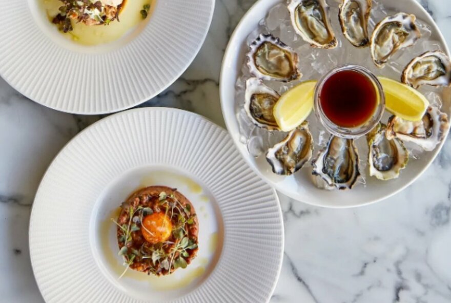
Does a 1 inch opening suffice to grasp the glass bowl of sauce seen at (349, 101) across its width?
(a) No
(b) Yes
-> (a)
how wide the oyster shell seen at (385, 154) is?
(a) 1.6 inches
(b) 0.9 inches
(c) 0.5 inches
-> (a)
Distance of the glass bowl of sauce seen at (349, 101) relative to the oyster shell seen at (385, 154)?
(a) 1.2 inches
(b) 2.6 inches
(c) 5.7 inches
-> (b)
